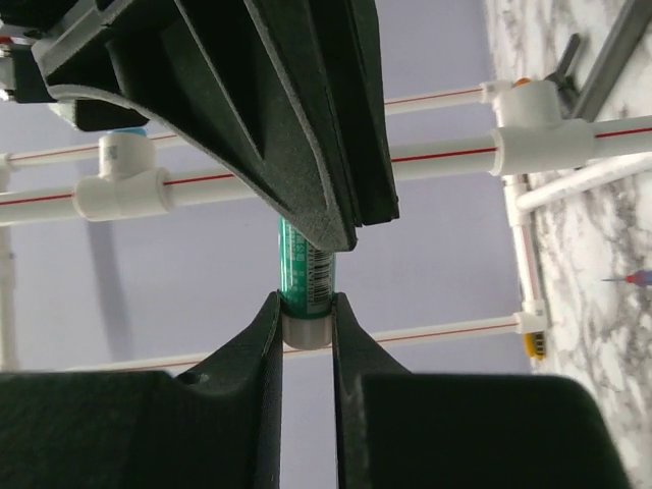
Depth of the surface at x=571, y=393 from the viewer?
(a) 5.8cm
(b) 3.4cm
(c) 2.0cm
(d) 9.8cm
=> b
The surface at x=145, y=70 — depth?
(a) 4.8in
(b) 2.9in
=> a
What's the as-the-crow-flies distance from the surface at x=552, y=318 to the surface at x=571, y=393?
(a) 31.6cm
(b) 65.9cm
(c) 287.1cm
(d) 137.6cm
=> b
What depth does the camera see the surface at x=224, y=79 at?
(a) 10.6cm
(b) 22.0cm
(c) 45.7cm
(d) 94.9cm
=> a
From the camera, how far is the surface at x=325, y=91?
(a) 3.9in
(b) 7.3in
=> a
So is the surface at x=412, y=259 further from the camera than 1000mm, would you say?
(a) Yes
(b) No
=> b
